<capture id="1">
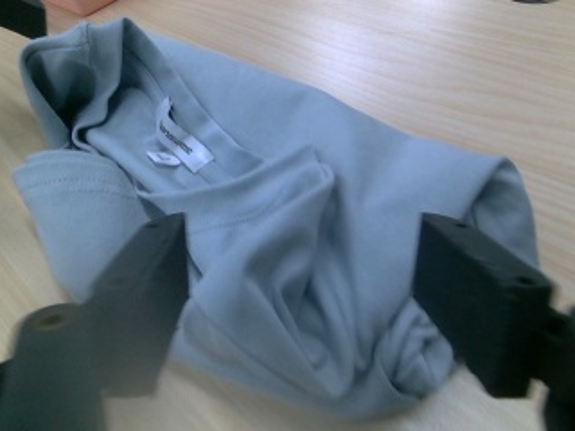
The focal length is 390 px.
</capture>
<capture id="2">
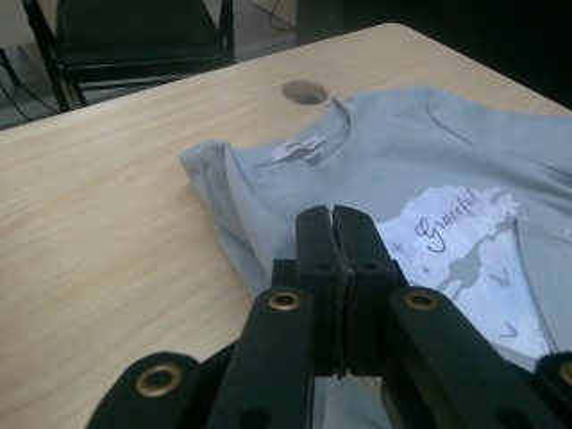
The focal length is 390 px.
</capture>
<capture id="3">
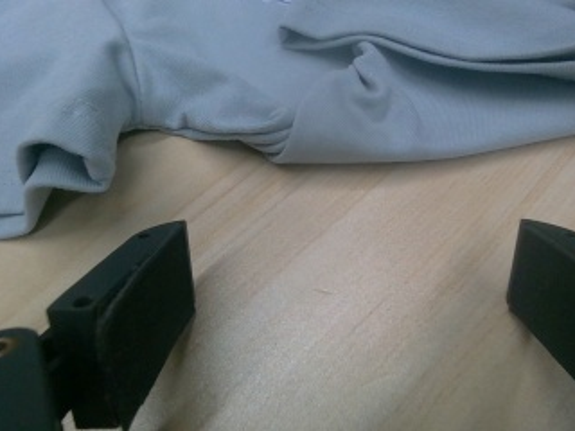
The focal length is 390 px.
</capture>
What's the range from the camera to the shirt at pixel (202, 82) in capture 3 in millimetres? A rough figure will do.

Looks like 132mm.

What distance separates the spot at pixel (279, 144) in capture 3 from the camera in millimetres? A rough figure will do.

121mm or so.

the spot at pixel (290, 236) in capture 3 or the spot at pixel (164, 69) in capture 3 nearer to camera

The spot at pixel (290, 236) in capture 3 is in front.

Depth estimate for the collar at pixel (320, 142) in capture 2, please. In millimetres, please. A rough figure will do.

342mm, roughly.

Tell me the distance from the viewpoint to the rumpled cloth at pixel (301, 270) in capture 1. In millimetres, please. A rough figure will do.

The depth is 141mm.

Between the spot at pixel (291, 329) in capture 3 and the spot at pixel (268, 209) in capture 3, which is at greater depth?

The spot at pixel (268, 209) in capture 3, by depth.

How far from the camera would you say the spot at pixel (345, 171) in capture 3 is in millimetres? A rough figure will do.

Depth: 126mm.

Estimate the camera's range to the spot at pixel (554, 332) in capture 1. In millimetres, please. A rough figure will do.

70mm from the camera.

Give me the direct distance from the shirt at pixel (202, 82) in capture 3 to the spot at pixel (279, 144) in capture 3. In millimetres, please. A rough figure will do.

They're about 37mm apart.

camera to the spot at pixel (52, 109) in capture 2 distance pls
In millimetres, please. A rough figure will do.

About 1304mm from the camera.

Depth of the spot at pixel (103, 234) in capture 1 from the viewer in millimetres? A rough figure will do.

The camera is 172mm from the spot at pixel (103, 234) in capture 1.

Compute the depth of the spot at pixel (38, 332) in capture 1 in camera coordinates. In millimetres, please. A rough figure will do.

About 58mm from the camera.

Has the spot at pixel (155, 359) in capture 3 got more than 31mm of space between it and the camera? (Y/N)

Y

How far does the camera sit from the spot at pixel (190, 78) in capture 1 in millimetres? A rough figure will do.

Around 235mm.

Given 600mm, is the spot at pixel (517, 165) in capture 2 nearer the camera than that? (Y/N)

Y

